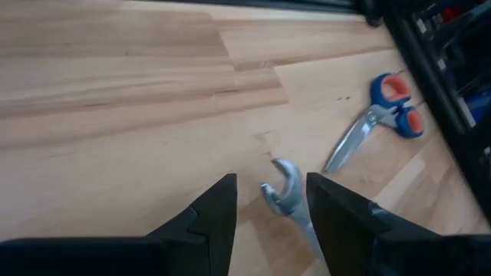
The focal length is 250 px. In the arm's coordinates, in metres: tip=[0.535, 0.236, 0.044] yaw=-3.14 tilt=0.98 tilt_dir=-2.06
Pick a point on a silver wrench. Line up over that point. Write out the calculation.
Silver wrench: pixel (287, 203)
Where the gripper would land: (229, 197)
Offset right in the image ≈ 0.038 m
Offset up in the image ≈ 0.001 m
Image right, in the arm's axes = (cos(yaw), sin(yaw)) = (cos(-3.14), sin(-3.14)) = (-1.000, -0.002)
Image up, in the arm's axes = (-sin(yaw), cos(yaw)) = (0.002, -1.000)
Move = offset right × image right + offset up × image up = 0.038 × (-1.000, -0.002) + 0.001 × (0.002, -1.000) = (-0.038, -0.001) m
Target = tip + move = (0.535, 0.236) + (-0.038, -0.001) = (0.497, 0.235) m
Distance to move = √((-0.038)² + (-0.001)²) = 0.038 m
Lined up before the move (within 0.02 m)? 0.038 ≥ 0.02, so no
